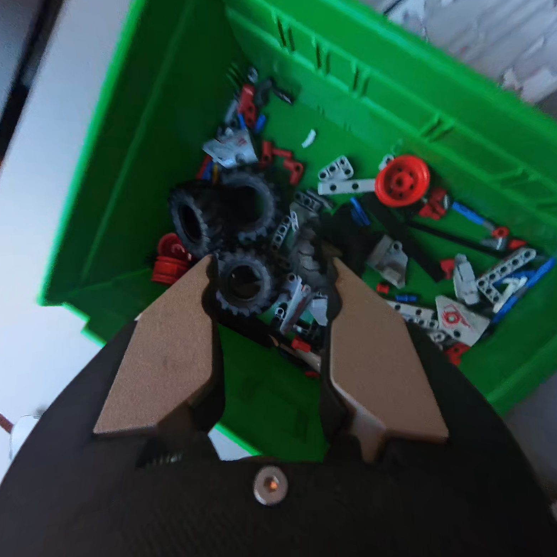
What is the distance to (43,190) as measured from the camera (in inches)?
10.82

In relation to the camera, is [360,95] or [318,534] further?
[360,95]

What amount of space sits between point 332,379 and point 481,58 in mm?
240

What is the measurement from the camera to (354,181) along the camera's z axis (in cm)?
21.6

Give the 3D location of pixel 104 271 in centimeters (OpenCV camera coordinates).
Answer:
(-12.9, -0.4, 21.1)

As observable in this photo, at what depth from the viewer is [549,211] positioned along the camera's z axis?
15.8 cm

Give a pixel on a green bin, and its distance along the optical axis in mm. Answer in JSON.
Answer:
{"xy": [139, 166], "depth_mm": 183}

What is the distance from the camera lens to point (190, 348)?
8.1cm

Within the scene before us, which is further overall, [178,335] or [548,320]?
[548,320]

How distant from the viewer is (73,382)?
7.1 centimetres

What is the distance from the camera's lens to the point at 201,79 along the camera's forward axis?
185 millimetres

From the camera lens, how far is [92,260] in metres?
0.19

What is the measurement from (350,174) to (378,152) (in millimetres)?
26

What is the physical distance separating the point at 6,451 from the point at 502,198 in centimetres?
59.3

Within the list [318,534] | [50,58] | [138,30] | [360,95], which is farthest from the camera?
[50,58]

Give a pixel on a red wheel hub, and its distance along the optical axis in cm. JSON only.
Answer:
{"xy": [401, 181], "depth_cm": 20.1}

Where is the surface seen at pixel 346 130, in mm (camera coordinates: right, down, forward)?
(50, -109, 216)

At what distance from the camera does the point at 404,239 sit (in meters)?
0.22

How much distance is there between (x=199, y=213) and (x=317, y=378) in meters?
0.17
